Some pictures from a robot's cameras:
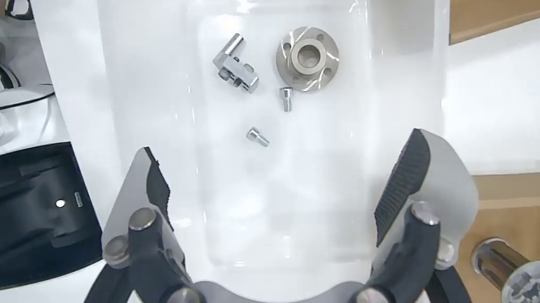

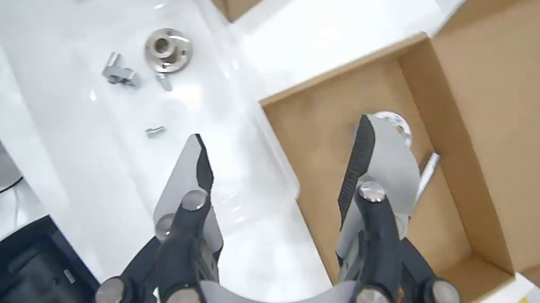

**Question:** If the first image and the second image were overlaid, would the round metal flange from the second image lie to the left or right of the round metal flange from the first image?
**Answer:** left

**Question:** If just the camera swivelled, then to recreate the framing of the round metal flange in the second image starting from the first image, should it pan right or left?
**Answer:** right

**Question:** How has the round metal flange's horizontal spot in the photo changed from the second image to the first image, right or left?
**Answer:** right

